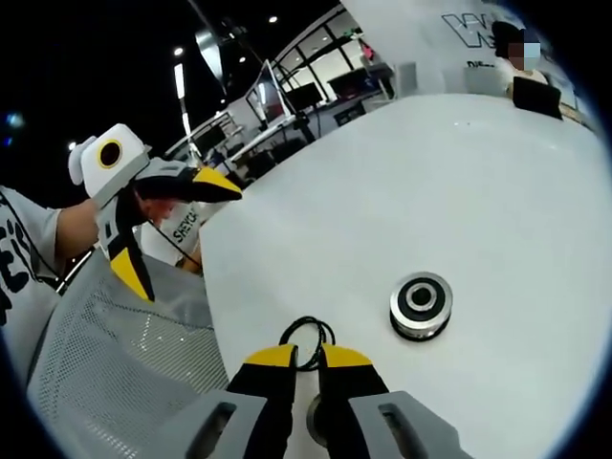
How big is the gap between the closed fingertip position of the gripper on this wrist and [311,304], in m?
0.046

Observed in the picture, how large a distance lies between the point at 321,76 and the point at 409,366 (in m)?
4.243

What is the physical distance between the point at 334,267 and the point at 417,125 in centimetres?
43.2

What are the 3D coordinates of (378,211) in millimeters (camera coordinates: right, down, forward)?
(80, -37, 220)

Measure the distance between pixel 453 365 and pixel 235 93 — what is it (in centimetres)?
533.9

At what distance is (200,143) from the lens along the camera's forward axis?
2.658 metres

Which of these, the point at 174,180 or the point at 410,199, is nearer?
the point at 174,180

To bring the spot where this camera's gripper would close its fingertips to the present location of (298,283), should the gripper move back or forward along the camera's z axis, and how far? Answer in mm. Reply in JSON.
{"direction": "forward", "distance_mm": 71}

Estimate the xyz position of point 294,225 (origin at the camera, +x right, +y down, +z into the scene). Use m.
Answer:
(-0.020, -0.026, 0.283)

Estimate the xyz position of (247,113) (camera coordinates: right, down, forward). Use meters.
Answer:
(-1.457, -3.125, 3.953)

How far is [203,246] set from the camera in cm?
41.4

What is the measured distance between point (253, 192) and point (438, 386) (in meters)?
0.538

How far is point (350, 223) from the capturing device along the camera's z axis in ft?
0.746

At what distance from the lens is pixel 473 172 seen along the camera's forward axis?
0.184 metres

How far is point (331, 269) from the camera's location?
190 millimetres

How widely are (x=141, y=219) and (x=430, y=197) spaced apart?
0.342 metres

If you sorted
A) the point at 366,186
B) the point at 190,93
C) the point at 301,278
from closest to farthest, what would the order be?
the point at 301,278 → the point at 366,186 → the point at 190,93

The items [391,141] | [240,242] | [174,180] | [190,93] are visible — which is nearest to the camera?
[174,180]

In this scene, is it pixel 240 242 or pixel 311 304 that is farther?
pixel 240 242

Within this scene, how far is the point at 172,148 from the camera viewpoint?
3.499 metres

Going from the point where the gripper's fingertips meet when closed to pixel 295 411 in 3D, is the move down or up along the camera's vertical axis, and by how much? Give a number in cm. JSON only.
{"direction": "down", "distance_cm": 5.4}

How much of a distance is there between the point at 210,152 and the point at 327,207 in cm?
336.7

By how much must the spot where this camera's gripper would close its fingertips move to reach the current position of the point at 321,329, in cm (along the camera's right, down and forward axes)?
(0.6, 0.3, 1.9)

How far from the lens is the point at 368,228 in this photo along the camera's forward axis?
0.207 m

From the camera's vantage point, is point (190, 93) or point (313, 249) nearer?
point (313, 249)

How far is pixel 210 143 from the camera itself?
2738 mm

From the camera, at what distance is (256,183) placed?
57.6cm
